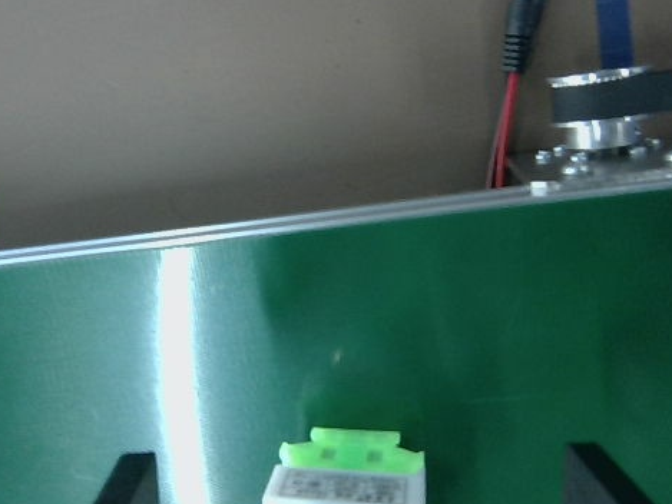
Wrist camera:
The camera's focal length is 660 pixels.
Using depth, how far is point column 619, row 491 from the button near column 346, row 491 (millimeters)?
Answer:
My estimate is 68 millimeters.
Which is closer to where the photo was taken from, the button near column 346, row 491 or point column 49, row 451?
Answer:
That would be the button near column 346, row 491.
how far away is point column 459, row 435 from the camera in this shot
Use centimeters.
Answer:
Depth: 18.6 centimeters.
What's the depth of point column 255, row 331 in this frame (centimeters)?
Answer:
The depth is 18.5 centimeters.
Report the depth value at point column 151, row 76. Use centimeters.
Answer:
About 23.8 centimeters from the camera.
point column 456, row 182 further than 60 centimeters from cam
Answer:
Nope
